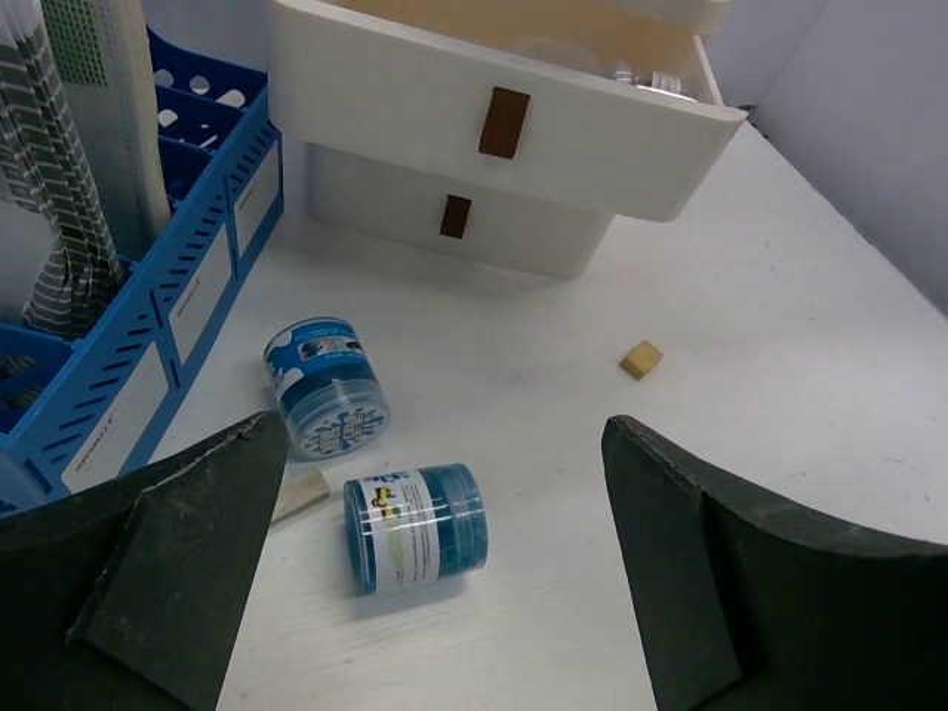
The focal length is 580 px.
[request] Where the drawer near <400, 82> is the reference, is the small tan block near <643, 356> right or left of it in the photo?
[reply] Right.
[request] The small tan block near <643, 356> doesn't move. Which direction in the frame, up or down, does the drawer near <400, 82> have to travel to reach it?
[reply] Down.
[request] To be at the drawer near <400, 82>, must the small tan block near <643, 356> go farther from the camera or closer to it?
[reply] Closer.
